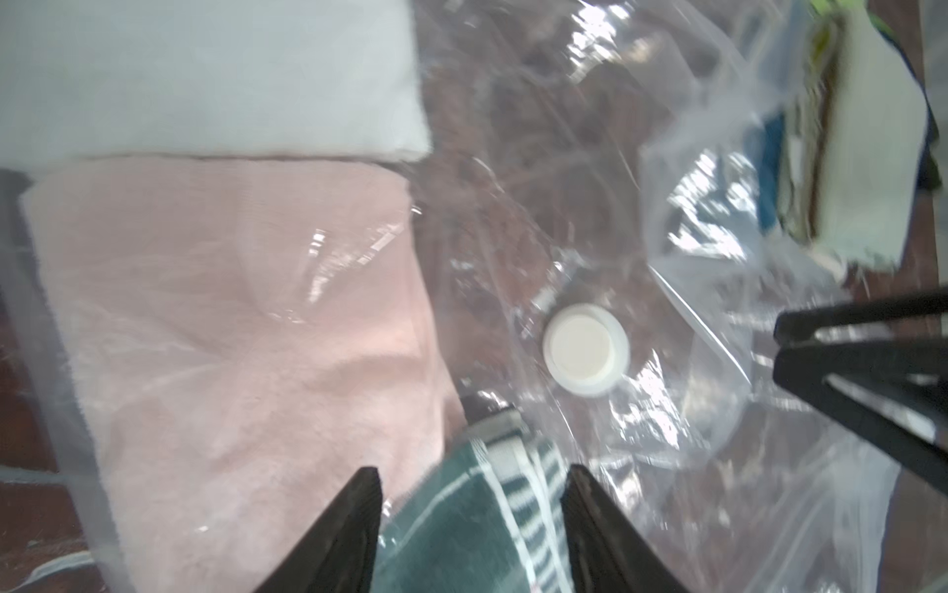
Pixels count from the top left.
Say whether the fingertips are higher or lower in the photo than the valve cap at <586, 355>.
Lower.
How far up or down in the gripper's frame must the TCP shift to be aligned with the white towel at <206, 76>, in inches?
4.1 in up.
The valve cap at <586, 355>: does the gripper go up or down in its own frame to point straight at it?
Down.
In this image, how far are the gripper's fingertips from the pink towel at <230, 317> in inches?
~6.0 in.
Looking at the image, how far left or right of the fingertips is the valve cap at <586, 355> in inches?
3.4 in to the right.
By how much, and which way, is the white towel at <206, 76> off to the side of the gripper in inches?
5.4 in to the left.
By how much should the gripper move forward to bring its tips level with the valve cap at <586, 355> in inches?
~5.4 in.
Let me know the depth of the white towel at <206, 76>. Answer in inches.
~6.7 in.
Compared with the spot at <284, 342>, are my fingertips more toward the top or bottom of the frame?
Bottom.
